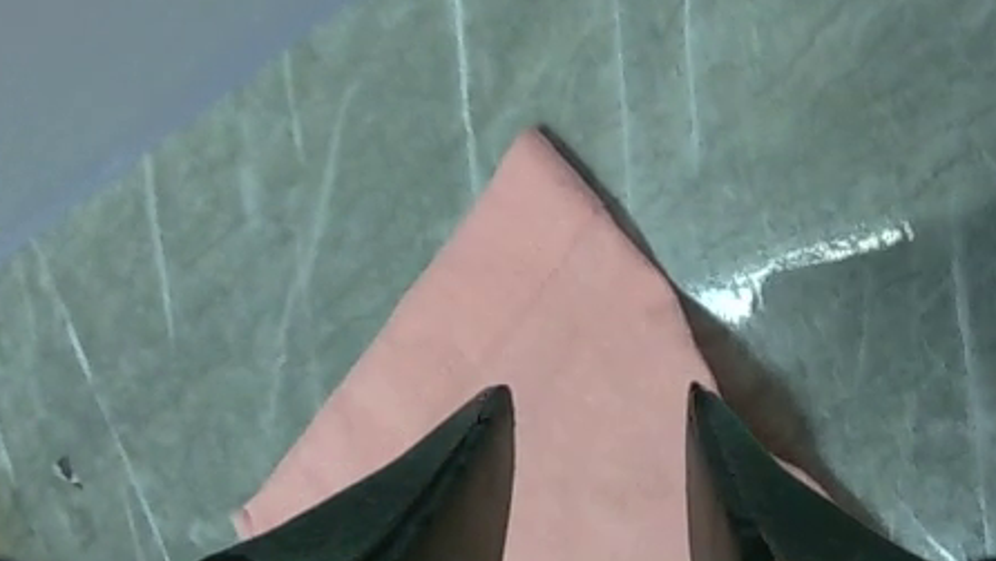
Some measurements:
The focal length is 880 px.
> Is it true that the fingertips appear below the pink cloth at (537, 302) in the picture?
yes
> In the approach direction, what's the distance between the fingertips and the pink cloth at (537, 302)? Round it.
~0.05 meters
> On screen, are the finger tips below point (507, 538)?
no
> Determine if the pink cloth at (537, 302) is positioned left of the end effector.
yes
